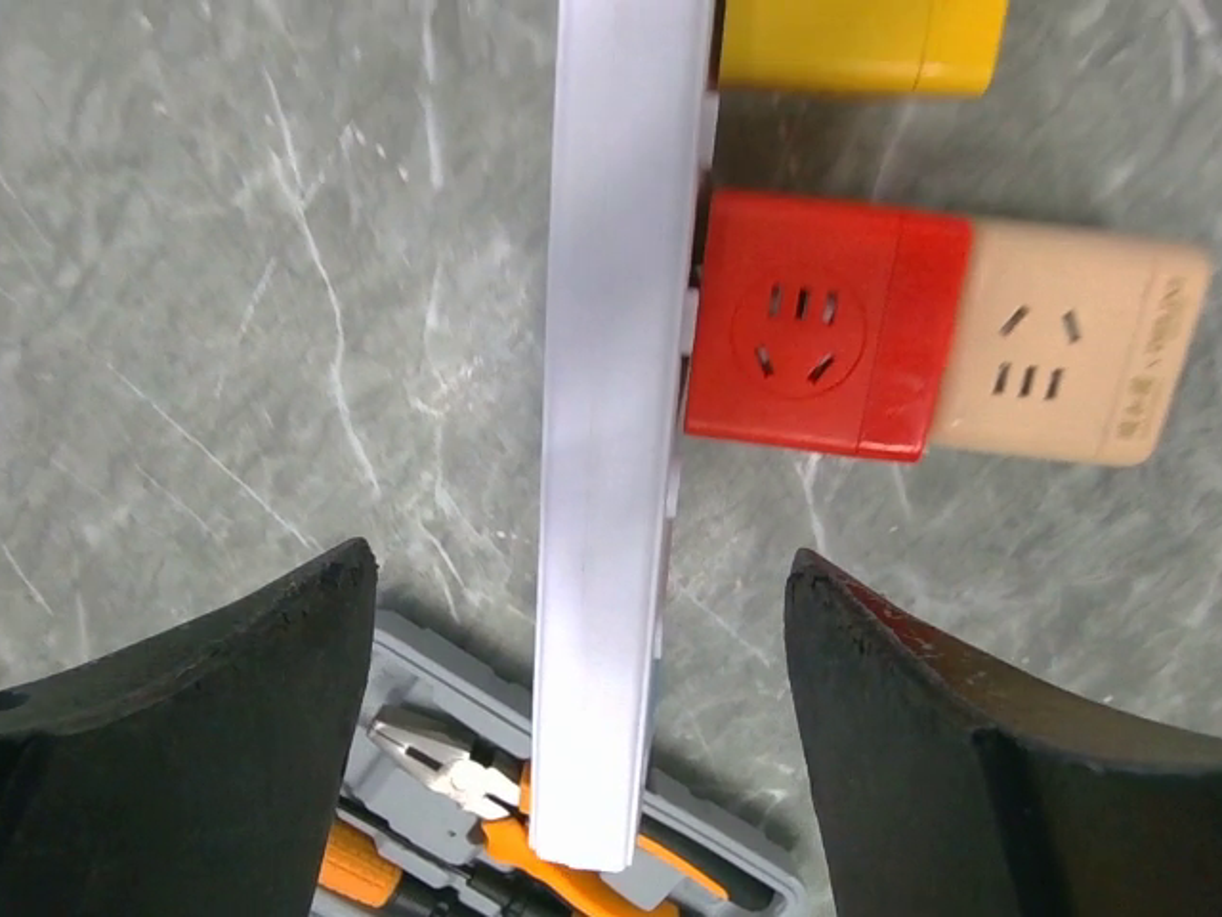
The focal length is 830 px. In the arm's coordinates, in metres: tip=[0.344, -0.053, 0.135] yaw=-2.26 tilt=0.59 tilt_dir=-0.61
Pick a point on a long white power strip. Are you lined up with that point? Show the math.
Long white power strip: at (636, 42)
Where the gripper would land: (598, 483)
Error right in the image: about 0.007 m
Error up in the image: about 0.092 m
Image right, in the arm's axes = (cos(yaw), sin(yaw)) = (cos(-2.26), sin(-2.26)) = (-0.636, -0.772)
Image up, in the arm's axes = (-sin(yaw), cos(yaw)) = (0.772, -0.636)
Move = error right * image right + error up * image up = 0.007 * (-0.636, -0.772) + 0.092 * (0.772, -0.636) = (0.067, -0.064) m
Goal = tip + move = (0.344, -0.053) + (0.067, -0.064) = (0.411, -0.117) m
Distance to move = sqrt(0.067^2 + (-0.064)^2) = 0.093 m
Lined up (within 0.02 m)? 0.093 >= 0.02, so no
